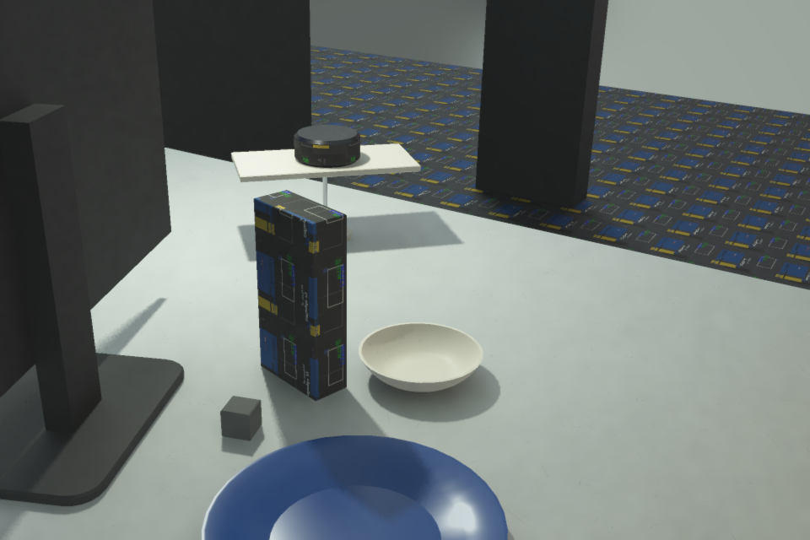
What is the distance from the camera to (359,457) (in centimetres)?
75.2

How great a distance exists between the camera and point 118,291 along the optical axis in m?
1.059

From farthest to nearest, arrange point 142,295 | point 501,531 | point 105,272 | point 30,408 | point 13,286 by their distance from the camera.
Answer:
point 142,295, point 105,272, point 30,408, point 13,286, point 501,531

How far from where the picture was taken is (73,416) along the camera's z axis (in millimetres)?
776

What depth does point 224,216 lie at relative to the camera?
1292mm

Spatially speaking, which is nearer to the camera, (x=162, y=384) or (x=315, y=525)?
(x=315, y=525)

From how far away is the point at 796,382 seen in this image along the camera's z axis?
0.908 meters

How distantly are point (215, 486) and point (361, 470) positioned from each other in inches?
4.63

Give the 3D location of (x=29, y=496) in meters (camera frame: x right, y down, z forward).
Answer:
(-0.290, 0.175, 0.704)

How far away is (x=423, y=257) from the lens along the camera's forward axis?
1.174m

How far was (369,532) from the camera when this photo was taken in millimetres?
681

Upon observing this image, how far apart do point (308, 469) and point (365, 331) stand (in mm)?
267

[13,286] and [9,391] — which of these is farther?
[9,391]

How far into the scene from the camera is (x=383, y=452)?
75.5 cm

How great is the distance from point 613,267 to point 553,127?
2012 mm

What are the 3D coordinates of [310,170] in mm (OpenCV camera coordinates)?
(-117, -124, 1140)

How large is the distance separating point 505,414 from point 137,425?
0.328 m
